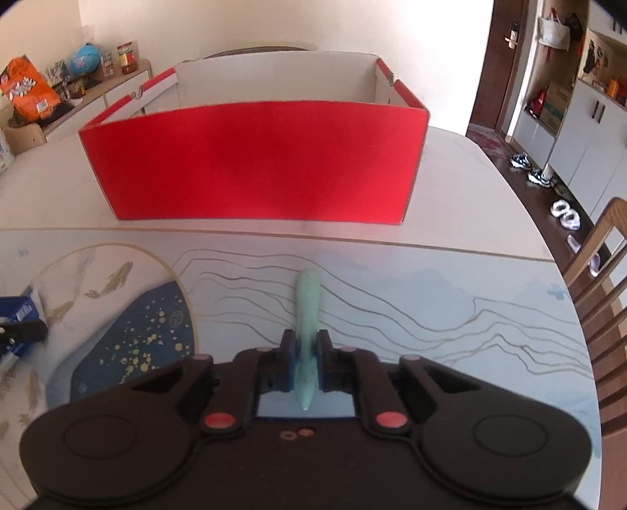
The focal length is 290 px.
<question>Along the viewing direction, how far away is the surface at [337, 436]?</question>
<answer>53 millimetres</answer>
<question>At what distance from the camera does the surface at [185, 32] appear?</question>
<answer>756 millimetres</answer>
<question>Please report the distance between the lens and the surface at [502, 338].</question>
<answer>177 millimetres</answer>
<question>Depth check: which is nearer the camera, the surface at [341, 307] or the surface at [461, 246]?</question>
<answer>The surface at [341, 307]</answer>
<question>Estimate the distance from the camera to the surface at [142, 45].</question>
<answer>774 millimetres</answer>
